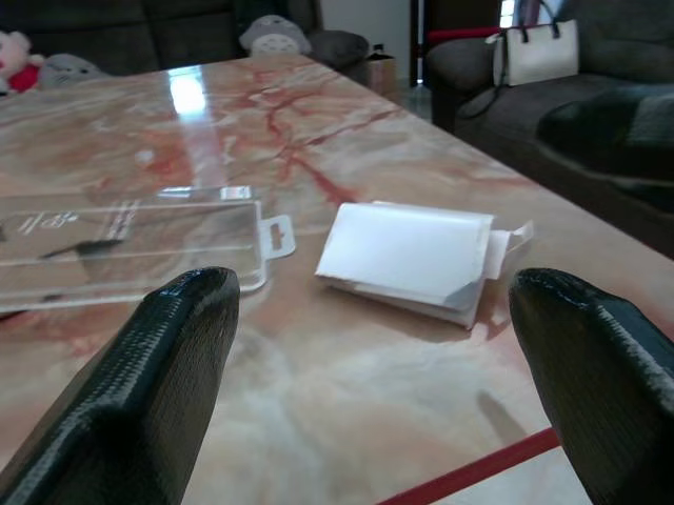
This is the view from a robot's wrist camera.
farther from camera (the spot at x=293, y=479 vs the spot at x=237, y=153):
the spot at x=237, y=153
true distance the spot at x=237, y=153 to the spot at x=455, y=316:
30.5 centimetres
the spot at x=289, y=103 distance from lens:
57.2 centimetres
